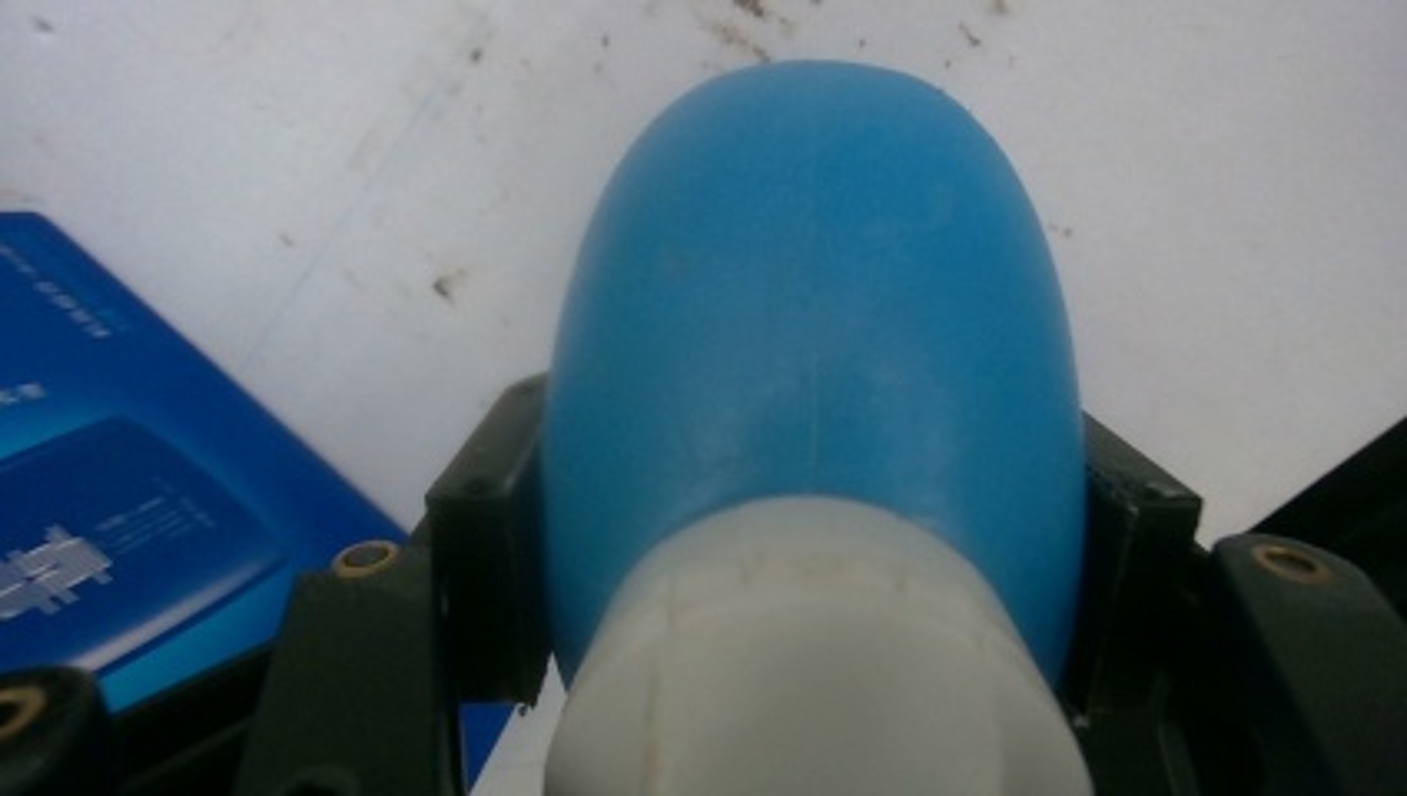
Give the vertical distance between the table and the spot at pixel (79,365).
approximately 0.045m

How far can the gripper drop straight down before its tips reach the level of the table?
approximately 0.131m

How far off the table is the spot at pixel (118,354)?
approximately 0.031m

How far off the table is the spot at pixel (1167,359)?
approximately 0.000m

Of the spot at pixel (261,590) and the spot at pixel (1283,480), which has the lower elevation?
the spot at pixel (1283,480)

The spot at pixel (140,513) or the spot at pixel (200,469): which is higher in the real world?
the spot at pixel (140,513)

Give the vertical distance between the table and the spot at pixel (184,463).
approximately 0.048m

